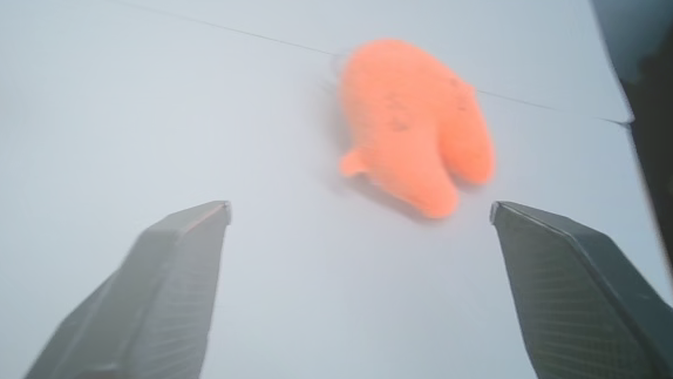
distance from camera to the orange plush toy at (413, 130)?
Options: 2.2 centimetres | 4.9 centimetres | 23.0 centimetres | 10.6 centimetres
23.0 centimetres

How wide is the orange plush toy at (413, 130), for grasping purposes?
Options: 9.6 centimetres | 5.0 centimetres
9.6 centimetres

